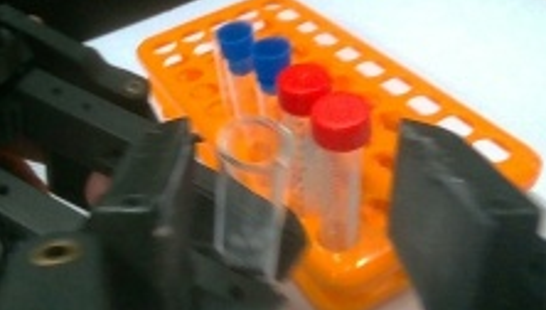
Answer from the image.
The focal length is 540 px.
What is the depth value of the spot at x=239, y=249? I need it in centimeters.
roughly 12.1 cm
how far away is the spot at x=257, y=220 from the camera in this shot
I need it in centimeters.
roughly 11.5 cm
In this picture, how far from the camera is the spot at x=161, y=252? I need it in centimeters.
roughly 7.3 cm
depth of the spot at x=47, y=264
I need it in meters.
roughly 0.064 m
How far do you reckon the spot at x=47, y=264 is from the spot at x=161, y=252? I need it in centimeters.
roughly 1.5 cm
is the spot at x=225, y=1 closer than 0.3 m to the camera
no
